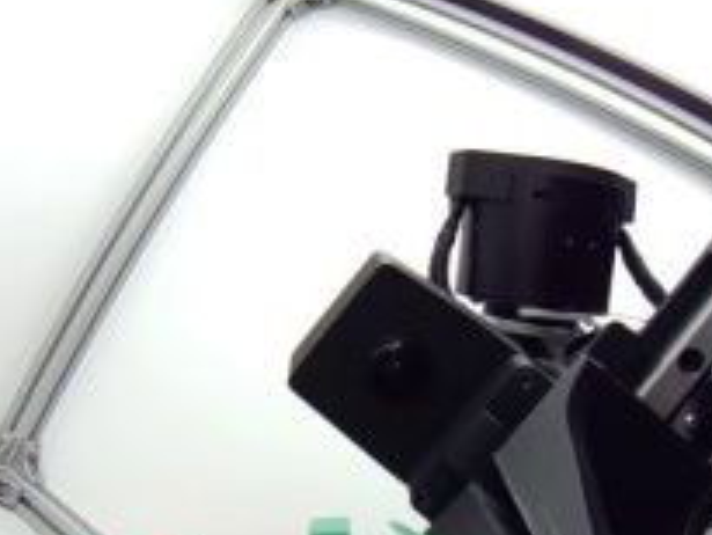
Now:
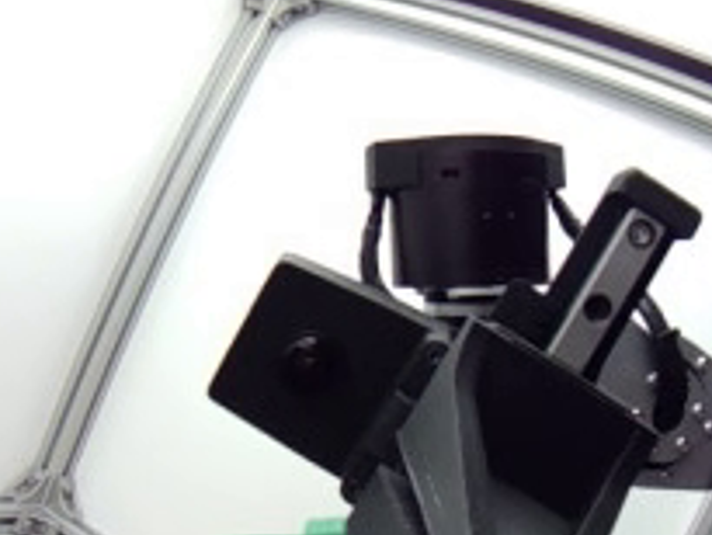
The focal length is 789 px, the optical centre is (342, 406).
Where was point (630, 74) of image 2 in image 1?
[637, 107]
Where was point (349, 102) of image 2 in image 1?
[355, 99]
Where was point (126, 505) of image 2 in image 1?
[90, 474]
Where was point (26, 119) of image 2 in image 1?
[35, 80]
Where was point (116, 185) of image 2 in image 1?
[114, 155]
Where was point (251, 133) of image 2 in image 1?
[254, 118]
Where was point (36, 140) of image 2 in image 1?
[42, 102]
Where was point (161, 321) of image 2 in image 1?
[143, 295]
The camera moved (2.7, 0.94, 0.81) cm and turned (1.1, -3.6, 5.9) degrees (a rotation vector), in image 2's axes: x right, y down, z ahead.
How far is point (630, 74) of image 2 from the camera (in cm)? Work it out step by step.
In image 1: (637, 107)
Lens distortion: too large to triangulate
Estimated depth ≈ 75.0 cm
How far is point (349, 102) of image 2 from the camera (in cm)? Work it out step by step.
In image 1: (355, 99)
Lens distortion: too large to triangulate
Estimated depth ≈ 88.2 cm
